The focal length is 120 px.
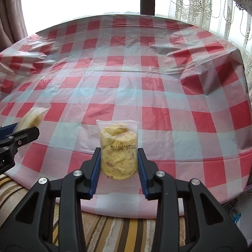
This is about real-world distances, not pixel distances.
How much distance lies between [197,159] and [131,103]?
169 mm

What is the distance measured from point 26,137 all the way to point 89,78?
0.802ft

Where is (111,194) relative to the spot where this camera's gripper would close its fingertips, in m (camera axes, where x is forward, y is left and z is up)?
(0.018, 0.014, -0.066)

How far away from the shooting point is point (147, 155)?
183mm

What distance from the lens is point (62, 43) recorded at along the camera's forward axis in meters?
0.382

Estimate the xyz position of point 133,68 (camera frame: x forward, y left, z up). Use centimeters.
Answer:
(32.0, -2.2, 16.5)

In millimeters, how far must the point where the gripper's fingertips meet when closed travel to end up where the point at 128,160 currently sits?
23

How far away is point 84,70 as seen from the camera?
1.075 ft

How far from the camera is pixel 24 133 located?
0.106 m

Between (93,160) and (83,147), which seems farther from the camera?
(83,147)

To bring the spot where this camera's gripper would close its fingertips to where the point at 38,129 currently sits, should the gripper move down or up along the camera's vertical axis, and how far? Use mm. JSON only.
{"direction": "up", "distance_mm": 24}

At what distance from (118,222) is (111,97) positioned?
0.772 feet

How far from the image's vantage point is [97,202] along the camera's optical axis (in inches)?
5.43

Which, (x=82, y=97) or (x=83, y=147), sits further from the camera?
(x=82, y=97)

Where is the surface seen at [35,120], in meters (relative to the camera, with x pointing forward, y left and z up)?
(0.131, 0.125, 0.007)

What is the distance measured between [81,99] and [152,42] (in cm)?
33.0

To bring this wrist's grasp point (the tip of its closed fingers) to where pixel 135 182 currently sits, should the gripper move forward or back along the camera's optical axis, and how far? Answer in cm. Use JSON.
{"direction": "forward", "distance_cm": 2.8}

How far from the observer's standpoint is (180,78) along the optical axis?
29.4 cm

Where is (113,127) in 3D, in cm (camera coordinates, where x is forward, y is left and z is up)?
(12.7, 1.4, -0.2)

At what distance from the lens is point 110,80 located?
0.961ft

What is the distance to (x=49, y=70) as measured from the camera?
13.97 inches

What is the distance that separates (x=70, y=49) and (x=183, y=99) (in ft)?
1.525

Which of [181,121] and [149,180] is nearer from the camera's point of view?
[149,180]

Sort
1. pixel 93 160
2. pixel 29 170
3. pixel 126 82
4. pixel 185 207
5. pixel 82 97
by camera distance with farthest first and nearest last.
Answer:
pixel 126 82 → pixel 82 97 → pixel 29 170 → pixel 93 160 → pixel 185 207

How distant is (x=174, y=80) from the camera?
0.296 meters

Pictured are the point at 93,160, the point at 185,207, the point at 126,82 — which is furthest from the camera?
the point at 126,82

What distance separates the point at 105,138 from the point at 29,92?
35.5 centimetres
